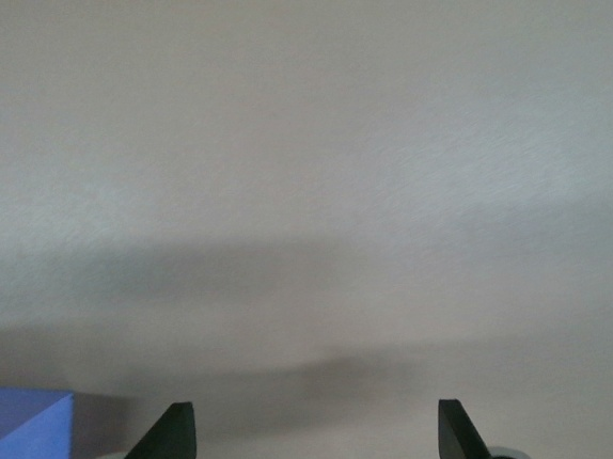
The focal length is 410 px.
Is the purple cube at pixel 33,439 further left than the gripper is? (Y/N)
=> Y
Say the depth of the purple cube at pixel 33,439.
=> Approximately 7.8 inches.
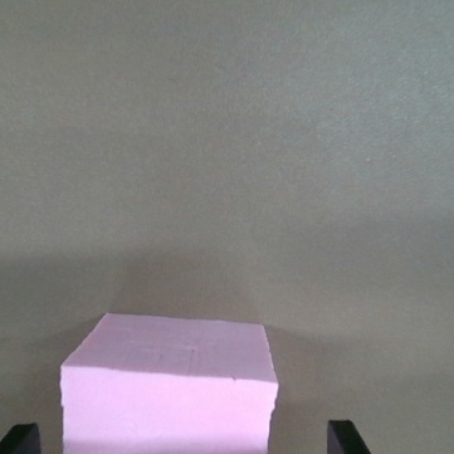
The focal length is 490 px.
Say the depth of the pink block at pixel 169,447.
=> Approximately 5.3 inches.
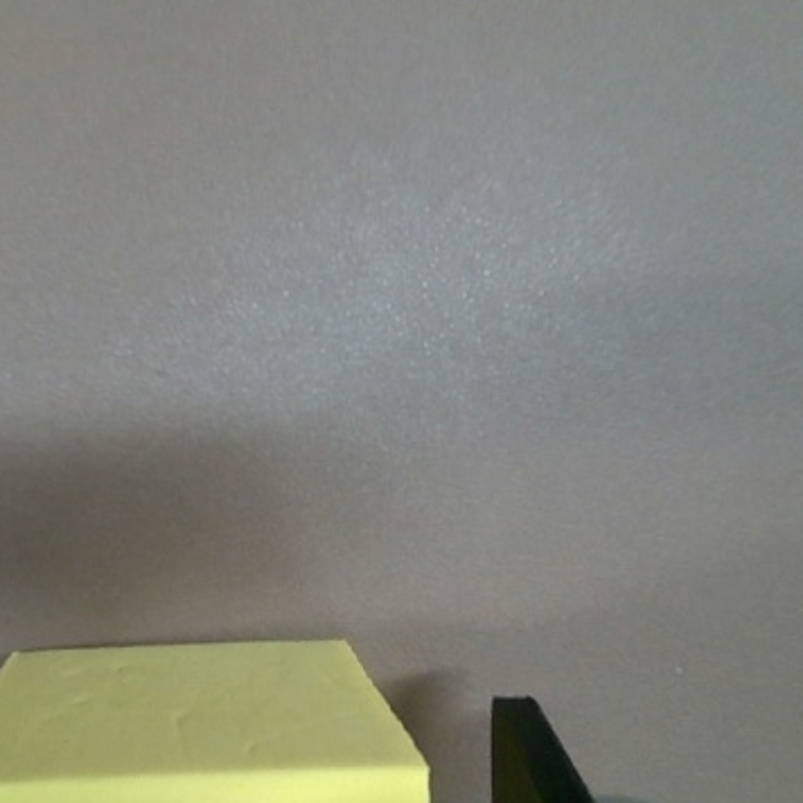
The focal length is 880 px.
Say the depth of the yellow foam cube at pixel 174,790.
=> Approximately 4.2 inches.
